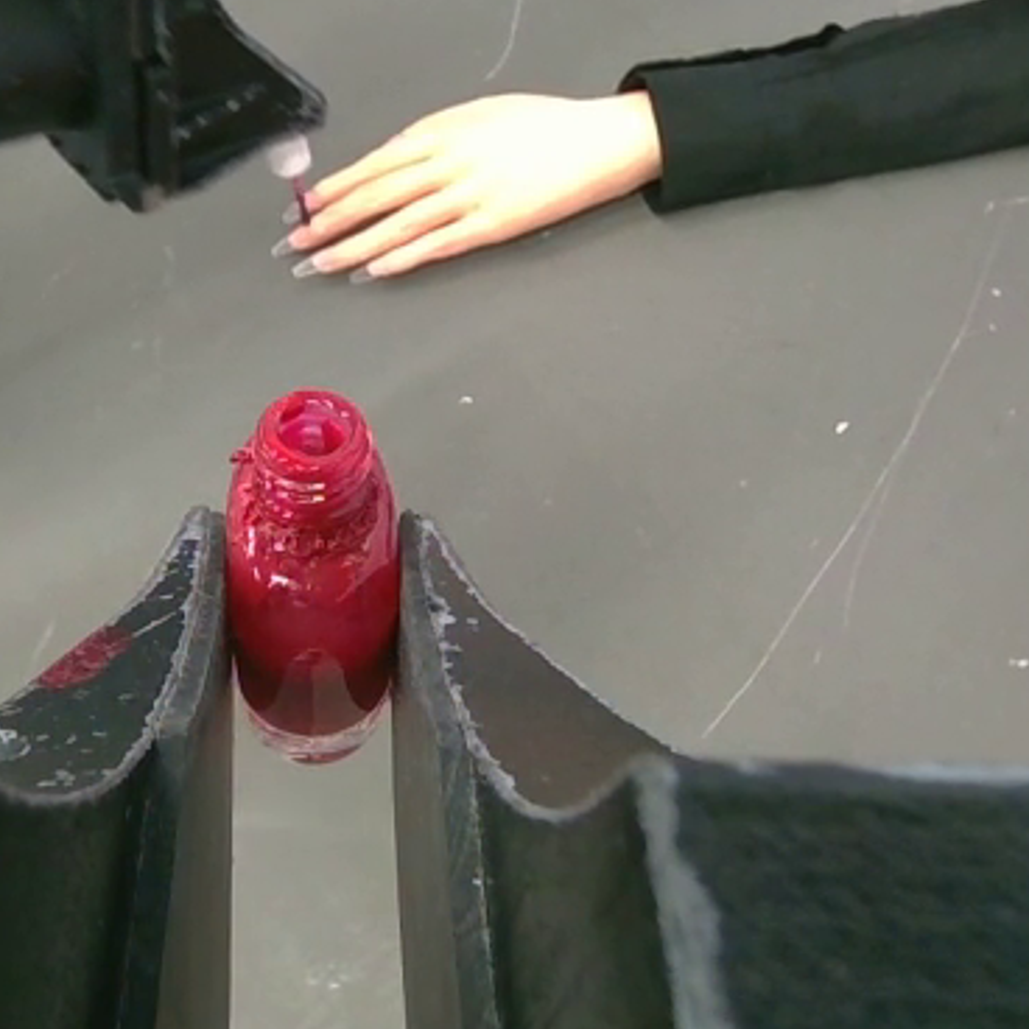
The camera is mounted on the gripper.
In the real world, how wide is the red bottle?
1.8 cm
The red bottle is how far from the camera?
11.3 cm
